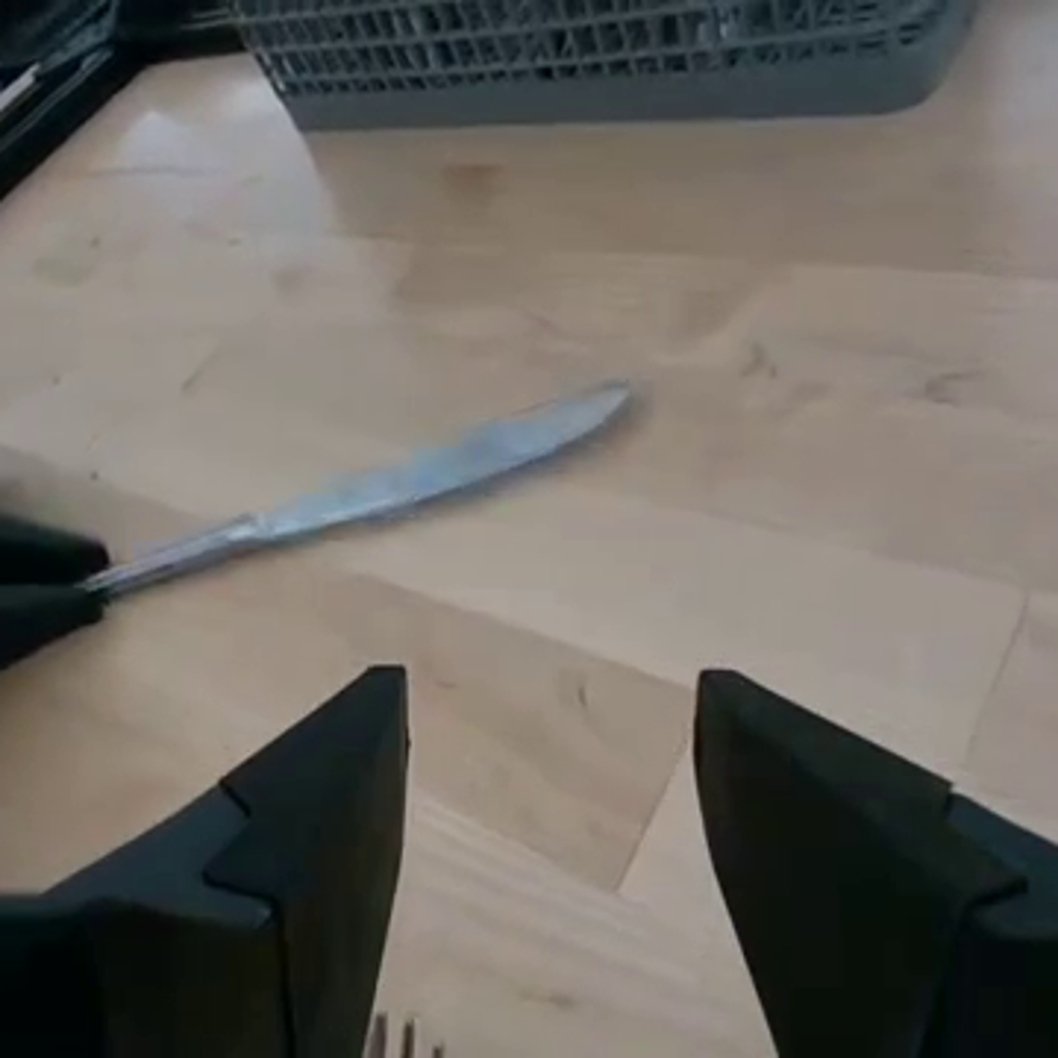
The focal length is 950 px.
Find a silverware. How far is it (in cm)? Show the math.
Pixel: (542, 430)
Opposite edges: (103, 596), (626, 402)
Apparent span = sqrt((626 - 103)**2 + (596 - 402)**2) = 558 px
Real span ~ 18.4 cm
Distance from the camera = focal length * real span / apparent span = 950 * 18.4 / 558 = 31.3 cm
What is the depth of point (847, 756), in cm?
8.1
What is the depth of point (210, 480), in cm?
33.9
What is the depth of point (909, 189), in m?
0.28
